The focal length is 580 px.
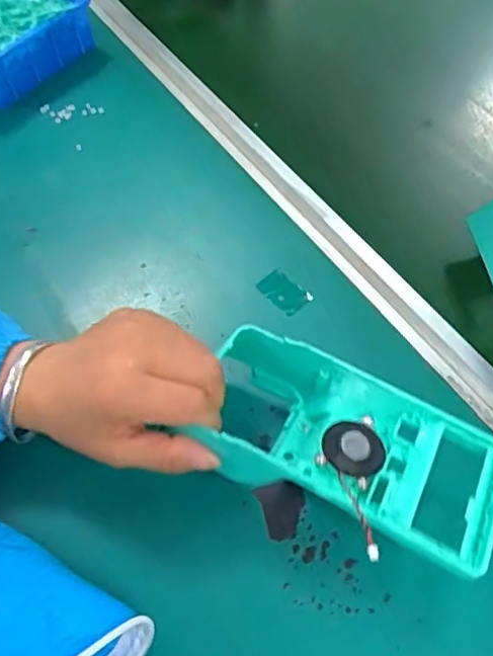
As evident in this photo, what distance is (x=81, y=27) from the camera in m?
0.57

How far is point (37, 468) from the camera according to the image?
0.36m

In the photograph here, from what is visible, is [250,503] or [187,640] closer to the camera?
[187,640]

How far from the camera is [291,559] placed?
0.35 m

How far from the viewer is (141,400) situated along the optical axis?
0.978 feet

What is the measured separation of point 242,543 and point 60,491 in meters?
0.12

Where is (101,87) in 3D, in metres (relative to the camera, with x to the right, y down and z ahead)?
(-0.142, -0.235, 0.564)

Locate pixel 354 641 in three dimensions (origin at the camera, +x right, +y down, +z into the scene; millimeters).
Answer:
(59, 171, 325)

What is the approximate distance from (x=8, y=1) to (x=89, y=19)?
0.08 meters

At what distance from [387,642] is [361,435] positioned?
11.2cm

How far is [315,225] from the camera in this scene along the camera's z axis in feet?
1.62

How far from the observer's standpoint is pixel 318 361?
35.2 centimetres

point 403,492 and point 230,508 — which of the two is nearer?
point 403,492

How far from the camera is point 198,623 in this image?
33.2cm

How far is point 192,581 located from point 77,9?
52.3 centimetres

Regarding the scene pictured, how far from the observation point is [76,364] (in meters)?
0.32

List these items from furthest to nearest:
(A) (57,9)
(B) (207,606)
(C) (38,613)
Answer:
1. (A) (57,9)
2. (B) (207,606)
3. (C) (38,613)

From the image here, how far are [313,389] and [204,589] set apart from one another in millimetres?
133

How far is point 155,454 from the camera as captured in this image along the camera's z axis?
1.044 feet

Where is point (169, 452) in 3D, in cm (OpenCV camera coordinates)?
(-4.1, 6.7, 31.5)

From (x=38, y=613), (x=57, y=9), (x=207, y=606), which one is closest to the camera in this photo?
(x=38, y=613)

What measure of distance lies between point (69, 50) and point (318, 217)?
318 mm

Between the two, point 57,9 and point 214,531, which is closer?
point 214,531
